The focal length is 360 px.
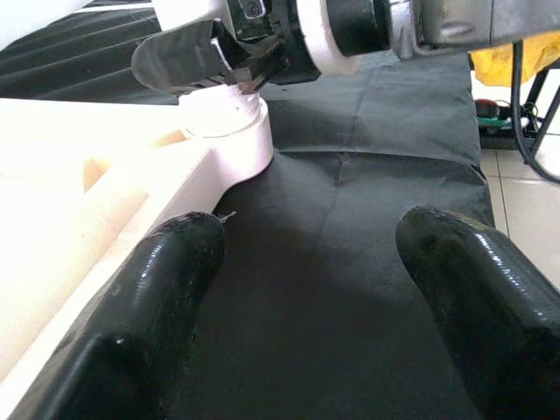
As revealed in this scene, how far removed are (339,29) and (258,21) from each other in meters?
0.034

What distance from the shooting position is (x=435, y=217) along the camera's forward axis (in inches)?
3.39

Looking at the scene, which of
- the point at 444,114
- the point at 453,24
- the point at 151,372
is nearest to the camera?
the point at 151,372

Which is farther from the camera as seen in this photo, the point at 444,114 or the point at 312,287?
the point at 444,114

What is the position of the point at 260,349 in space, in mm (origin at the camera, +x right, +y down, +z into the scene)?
(-10, 62, 156)

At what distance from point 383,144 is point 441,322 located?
0.185 meters

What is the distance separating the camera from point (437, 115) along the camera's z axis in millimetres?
263

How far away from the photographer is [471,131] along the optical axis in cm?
24.4

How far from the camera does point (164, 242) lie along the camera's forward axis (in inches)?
2.94

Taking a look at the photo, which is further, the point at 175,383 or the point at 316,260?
the point at 316,260

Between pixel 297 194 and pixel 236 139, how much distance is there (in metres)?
0.050

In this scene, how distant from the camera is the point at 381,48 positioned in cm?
15.2

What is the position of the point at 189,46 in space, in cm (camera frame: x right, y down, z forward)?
(-3.7, -6.4, 14.1)

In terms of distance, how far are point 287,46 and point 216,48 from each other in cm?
3.4

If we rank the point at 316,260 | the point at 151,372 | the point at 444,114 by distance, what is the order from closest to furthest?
1. the point at 151,372
2. the point at 316,260
3. the point at 444,114

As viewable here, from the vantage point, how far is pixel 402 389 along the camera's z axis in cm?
13.2

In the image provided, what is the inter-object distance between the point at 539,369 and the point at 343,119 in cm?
24.3

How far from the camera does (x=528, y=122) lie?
0.924 m

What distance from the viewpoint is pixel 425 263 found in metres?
0.086

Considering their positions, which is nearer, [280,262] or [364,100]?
[280,262]

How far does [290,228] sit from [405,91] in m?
0.170

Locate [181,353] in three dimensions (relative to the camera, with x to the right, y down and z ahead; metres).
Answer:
(-0.020, 0.028, 0.068)

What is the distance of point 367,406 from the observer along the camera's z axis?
13.1 centimetres
